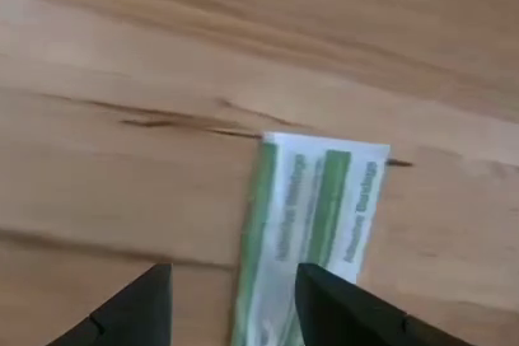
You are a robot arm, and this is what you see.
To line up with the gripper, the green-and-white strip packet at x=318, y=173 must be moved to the left in this image.
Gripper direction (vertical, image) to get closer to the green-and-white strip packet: up.
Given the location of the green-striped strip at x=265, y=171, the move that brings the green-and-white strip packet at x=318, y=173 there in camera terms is 1.5 centimetres left, 0.1 centimetres up and 0.1 centimetres back.
